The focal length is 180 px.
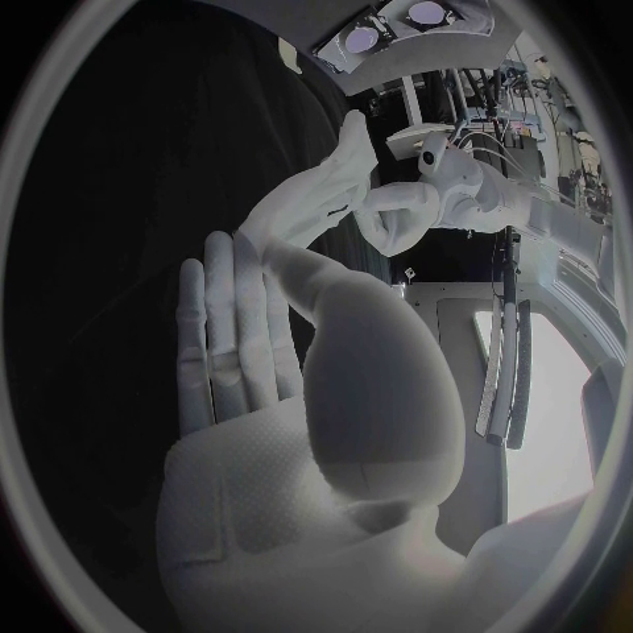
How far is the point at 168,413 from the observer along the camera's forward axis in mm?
316

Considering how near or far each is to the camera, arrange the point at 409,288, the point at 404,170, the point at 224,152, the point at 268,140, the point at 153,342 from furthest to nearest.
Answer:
the point at 409,288 → the point at 404,170 → the point at 268,140 → the point at 224,152 → the point at 153,342

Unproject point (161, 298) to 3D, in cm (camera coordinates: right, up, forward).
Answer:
(-34.7, 3.2, 32.5)

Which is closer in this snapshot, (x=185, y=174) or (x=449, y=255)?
(x=185, y=174)

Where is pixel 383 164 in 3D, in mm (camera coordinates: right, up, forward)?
(1010, 1710, 2036)

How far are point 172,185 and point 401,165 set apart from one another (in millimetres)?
2660

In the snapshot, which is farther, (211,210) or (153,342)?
(211,210)

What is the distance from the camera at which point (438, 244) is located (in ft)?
7.13

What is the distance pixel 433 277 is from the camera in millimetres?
2429

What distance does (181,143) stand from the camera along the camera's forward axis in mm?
303

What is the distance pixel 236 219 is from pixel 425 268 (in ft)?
9.32

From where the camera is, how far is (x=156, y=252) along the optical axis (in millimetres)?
305

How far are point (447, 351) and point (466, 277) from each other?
4.600 ft

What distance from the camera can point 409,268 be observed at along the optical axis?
256.1cm

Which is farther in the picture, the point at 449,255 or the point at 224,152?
the point at 449,255

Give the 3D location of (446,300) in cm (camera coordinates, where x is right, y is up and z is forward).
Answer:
(186.6, 17.6, 203.5)

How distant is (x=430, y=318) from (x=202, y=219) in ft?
7.73

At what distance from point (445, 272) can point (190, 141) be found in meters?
3.12

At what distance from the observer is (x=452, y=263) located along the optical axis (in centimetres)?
215.6

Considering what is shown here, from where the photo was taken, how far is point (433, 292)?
2285mm

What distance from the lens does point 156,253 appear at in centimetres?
30.6

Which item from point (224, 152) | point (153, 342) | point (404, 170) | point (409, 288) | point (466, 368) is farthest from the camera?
point (409, 288)

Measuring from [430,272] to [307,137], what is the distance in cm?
255.4
